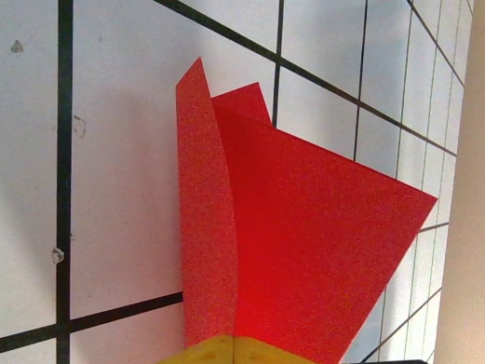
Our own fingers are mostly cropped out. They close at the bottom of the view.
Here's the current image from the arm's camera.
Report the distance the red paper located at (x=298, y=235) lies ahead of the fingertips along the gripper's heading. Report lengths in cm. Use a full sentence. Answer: Measured along the approach axis, the fingertips are short of the red paper located at (x=298, y=235) by 3.5 centimeters.
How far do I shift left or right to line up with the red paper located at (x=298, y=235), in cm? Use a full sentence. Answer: The side-to-side move that centers the gripper on the red paper located at (x=298, y=235) is 2.2 centimeters right.
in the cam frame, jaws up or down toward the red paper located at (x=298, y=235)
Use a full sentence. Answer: To face the red paper located at (x=298, y=235) head-on, the arm should shift in its camera frame up.
